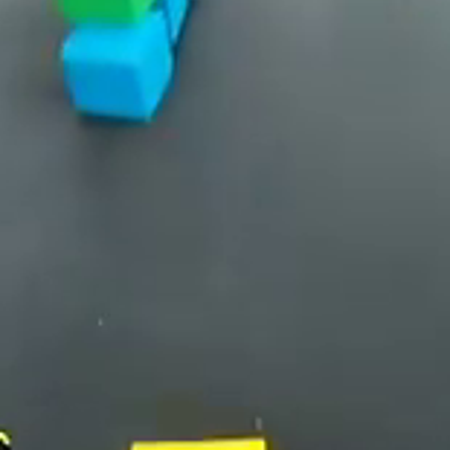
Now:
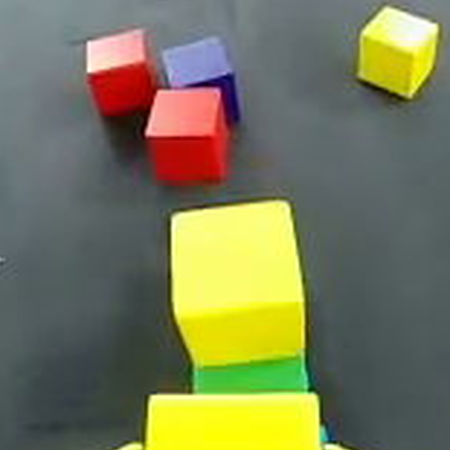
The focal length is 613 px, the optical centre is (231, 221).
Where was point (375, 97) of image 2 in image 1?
out of view
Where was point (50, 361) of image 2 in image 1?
[4, 0]
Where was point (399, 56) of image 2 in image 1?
out of view
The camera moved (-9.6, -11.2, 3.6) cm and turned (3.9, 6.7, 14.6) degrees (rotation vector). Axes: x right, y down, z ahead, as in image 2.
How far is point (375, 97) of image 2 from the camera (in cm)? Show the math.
In image 1: out of view, so can't triangulate
Depth by eye ≈ 30.2 cm
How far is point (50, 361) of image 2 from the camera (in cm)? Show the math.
In image 1: (4, 0)
Lens distortion: too large to triangulate
Depth by eye ≈ 23.2 cm
